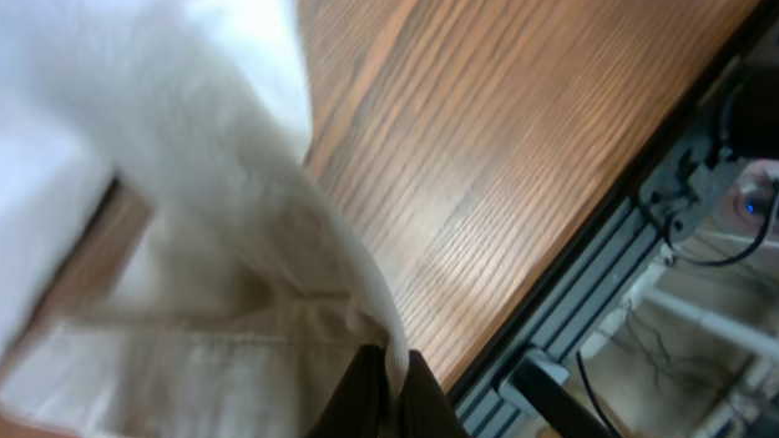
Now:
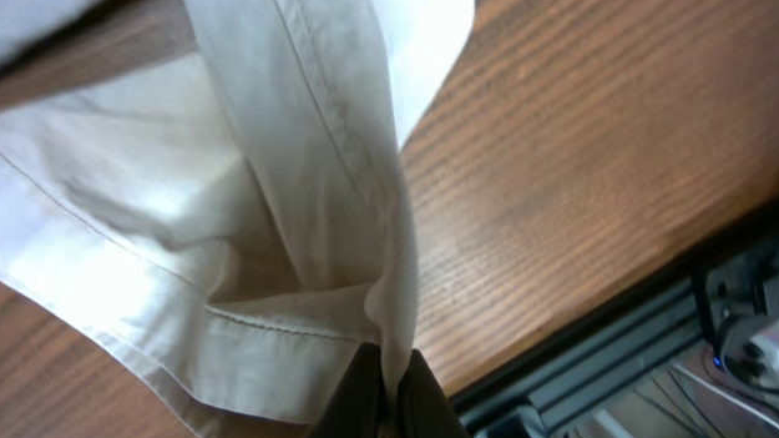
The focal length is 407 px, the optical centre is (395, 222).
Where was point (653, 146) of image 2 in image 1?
[555, 105]
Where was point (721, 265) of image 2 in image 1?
[647, 178]
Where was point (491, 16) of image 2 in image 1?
[374, 74]
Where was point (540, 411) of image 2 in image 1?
[545, 348]
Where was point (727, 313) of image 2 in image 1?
[668, 212]
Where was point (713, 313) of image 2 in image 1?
[656, 217]
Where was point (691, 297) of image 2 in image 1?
[635, 211]
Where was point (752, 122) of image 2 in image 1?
[634, 46]
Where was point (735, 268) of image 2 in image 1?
[661, 175]
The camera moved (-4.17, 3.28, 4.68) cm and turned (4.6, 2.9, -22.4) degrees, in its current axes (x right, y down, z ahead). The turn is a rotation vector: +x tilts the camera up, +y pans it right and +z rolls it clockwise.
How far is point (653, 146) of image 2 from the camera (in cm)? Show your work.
Same point in image 1: (555, 105)
Lens distortion: small
Without the rotation = (555, 105) rotated by (-4.6, -2.9, 22.4) degrees = (555, 204)
Shift in x = 555 - 653 = -98 px
Pixels from centre = 555 - 395 = 160 px
Depth = (focal length · move right - pixels from centre · move ahead) / shift = (407 · (-4.17) - 160 · 4.68) / (-98) = (-1697.19 - 748.8) / (-98) = -2445.99 / (-98) = 25.0 cm
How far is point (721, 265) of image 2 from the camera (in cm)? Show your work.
Same point in image 1: (647, 178)
Lens distortion: small
Without the rotation = (647, 178) rotated by (-4.6, -2.9, 22.4) degrees = (612, 304)
Shift in x = 612 - 721 = -109 px
Pixels from centre = 612 - 395 = 217 px
Depth = (focal length · move right - pixels from centre · move ahead) / shift = (407 · (-4.17) - 217 · 4.68) / (-109) = (-1697.19 - 1015.56) / (-109) = -2712.75 / (-109) = 24.9 cm
